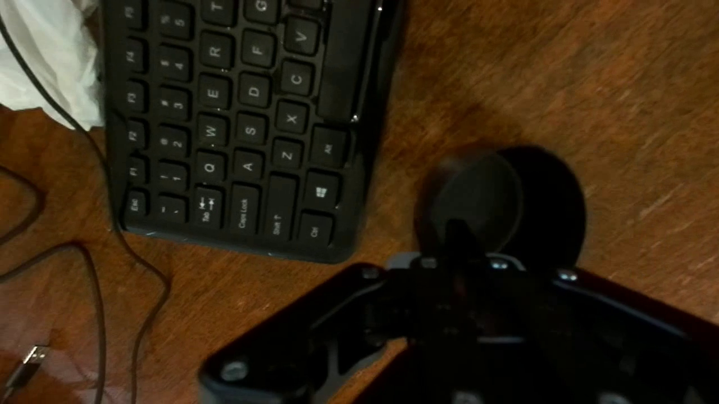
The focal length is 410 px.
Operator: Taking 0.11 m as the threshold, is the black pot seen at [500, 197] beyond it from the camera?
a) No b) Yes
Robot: b
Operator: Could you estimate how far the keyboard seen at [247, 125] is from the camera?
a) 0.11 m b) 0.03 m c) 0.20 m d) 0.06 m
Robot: c
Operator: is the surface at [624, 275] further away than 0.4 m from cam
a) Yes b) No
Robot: b
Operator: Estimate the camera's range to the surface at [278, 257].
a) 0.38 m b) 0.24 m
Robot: b
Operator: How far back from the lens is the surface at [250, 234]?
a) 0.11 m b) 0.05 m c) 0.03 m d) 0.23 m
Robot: d
